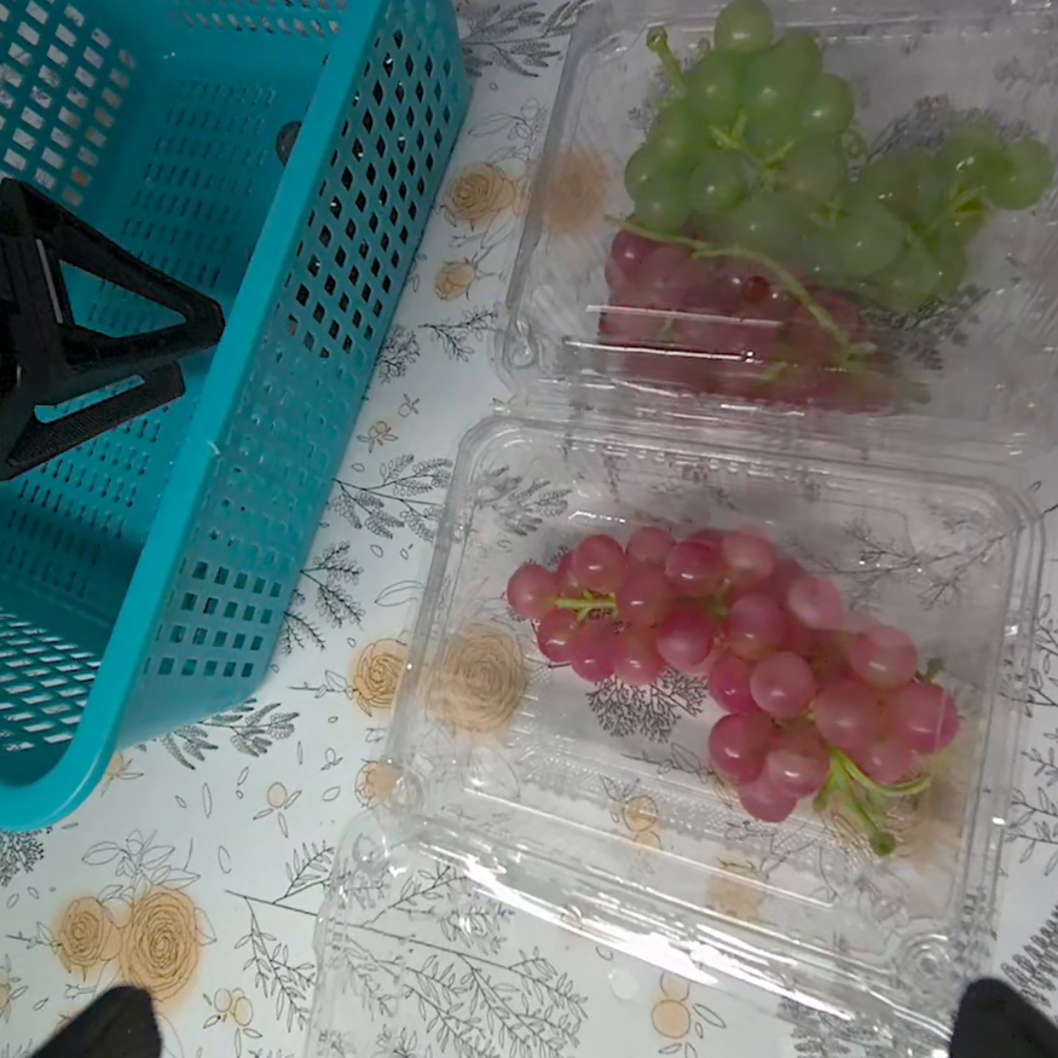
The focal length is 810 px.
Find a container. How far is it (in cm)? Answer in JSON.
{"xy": [634, 1010], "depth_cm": 27.3}
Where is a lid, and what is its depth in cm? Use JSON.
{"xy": [843, 260], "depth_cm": 24.9}
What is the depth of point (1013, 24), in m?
0.295
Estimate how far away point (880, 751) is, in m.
0.235
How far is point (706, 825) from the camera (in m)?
0.277
